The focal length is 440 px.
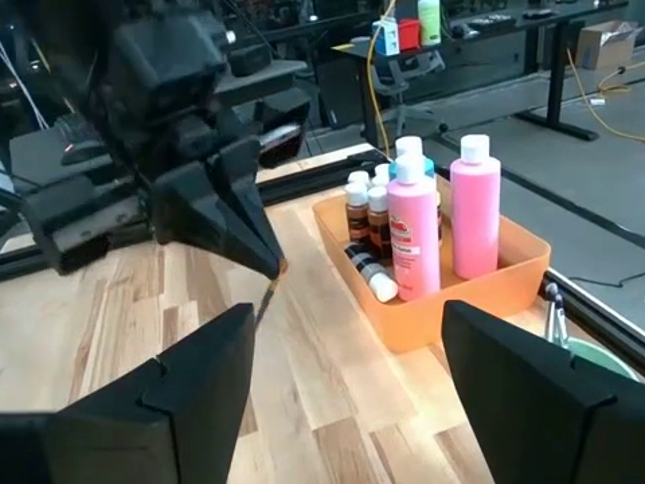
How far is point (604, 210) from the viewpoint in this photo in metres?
2.121

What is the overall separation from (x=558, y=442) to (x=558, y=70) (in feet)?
11.344

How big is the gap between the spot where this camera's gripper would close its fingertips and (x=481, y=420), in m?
0.037

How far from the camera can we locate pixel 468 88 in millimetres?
3971

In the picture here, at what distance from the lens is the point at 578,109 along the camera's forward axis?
3312mm

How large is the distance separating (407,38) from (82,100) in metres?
2.257

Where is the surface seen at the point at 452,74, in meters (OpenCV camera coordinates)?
(1.149, -1.487, 3.867)

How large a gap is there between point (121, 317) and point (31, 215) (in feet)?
1.311

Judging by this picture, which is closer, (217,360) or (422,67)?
(217,360)

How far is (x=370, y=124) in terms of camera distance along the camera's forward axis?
8.710 ft

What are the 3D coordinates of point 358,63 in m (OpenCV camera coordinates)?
(0.204, -1.032, 2.517)

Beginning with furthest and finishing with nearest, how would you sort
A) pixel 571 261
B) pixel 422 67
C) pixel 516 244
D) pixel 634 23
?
pixel 634 23
pixel 422 67
pixel 571 261
pixel 516 244

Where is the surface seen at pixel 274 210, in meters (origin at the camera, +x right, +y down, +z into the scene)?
(-0.084, -0.055, 0.758)

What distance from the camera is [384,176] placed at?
55.5 centimetres

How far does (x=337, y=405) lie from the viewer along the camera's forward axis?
1.280ft

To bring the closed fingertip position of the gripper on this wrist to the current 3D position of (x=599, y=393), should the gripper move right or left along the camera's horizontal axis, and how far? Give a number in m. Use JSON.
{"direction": "right", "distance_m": 0.030}

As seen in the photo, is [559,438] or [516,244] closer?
[559,438]

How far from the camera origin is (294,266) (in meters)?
0.596

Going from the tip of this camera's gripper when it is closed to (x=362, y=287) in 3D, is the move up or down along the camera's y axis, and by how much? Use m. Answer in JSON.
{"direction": "down", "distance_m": 0.028}

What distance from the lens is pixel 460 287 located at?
0.402 metres

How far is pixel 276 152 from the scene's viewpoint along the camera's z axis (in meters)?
0.314

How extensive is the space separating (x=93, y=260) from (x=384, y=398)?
0.269 meters

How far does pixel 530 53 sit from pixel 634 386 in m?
4.775

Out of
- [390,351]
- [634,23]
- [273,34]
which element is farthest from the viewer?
[634,23]

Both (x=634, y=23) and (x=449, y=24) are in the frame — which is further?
(x=634, y=23)

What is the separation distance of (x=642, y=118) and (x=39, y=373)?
3.646 metres

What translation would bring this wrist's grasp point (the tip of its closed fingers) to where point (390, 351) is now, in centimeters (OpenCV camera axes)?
(5.9, 9.1, 32.6)
